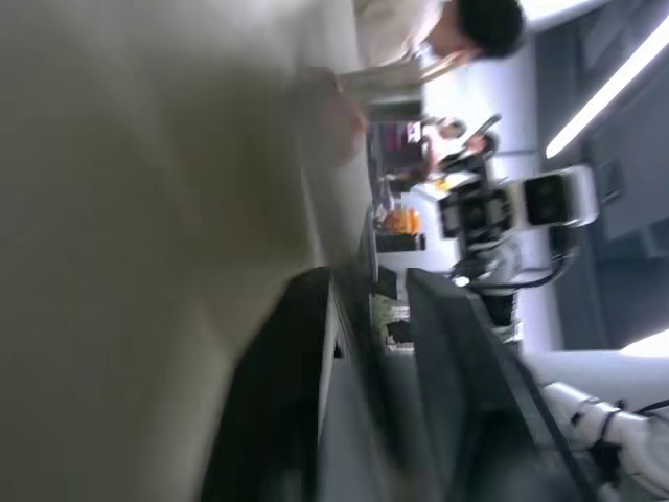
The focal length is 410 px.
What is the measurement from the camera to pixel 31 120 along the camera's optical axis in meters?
0.062

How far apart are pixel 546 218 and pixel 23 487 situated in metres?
0.346

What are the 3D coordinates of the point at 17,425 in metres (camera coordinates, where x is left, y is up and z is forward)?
(0.046, -0.025, 0.059)

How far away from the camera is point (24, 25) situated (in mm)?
62

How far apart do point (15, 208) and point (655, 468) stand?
0.467 metres

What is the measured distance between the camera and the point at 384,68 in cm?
13.7

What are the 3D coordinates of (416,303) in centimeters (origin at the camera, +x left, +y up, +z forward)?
(-1.7, -1.0, 8.4)

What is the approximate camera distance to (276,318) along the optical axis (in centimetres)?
7.1

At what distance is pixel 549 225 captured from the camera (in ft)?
1.060

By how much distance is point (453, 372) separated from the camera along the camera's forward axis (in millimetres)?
65

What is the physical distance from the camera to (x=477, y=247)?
323 mm

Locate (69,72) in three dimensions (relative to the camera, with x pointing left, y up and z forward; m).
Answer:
(0.044, 0.030, 0.068)

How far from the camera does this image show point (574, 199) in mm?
312

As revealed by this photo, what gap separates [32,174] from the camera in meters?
0.062
